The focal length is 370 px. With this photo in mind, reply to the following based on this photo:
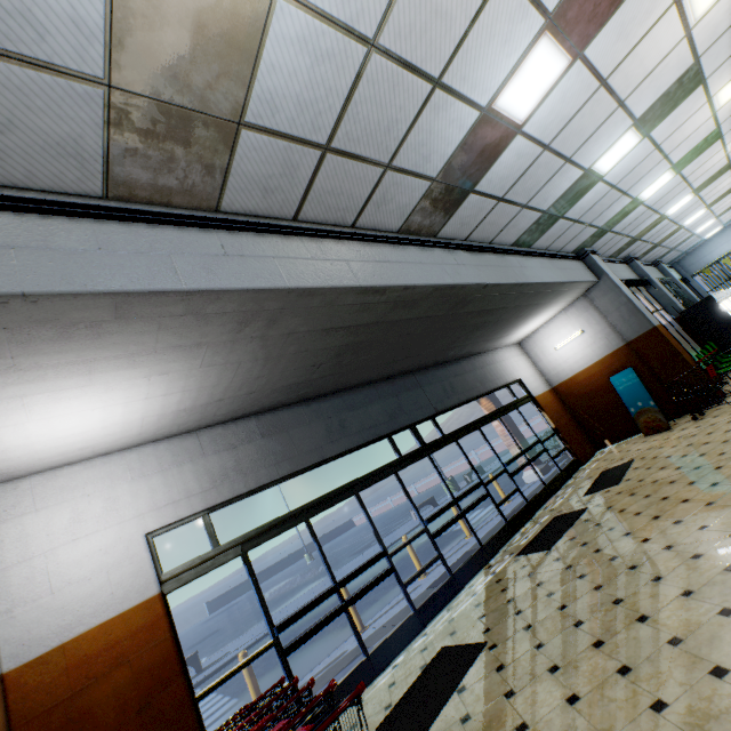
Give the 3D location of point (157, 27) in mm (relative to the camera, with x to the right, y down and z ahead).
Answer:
(-1300, -2105, 2279)

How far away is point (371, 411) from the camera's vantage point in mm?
7242

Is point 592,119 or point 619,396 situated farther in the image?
point 619,396

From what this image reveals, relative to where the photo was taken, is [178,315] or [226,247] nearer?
[178,315]

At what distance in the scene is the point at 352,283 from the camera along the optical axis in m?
4.07

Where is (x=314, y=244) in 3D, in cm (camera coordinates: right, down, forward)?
(-57, -136, 412)

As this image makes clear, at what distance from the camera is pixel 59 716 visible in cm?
331

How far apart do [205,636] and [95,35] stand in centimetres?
3010

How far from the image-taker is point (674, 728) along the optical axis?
2158 mm

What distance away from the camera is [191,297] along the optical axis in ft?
9.76

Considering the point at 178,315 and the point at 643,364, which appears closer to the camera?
the point at 178,315

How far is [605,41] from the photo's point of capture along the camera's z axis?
417 cm

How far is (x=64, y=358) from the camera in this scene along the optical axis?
286cm

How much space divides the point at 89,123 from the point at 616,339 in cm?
1176

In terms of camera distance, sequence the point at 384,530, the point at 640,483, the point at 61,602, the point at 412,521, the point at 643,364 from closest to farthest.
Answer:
the point at 61,602 → the point at 640,483 → the point at 643,364 → the point at 412,521 → the point at 384,530

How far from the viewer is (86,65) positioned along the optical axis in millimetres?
2268

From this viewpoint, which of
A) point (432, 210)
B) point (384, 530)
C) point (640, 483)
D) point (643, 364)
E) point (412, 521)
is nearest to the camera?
point (432, 210)

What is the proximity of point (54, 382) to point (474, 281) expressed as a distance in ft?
17.5

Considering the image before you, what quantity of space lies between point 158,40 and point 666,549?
20.9 feet

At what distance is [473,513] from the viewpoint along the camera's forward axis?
13188 mm

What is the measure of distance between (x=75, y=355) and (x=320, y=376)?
339 cm

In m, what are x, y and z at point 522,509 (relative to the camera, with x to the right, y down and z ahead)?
(3.44, 3.17, 8.02)

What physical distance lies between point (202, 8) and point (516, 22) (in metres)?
2.86
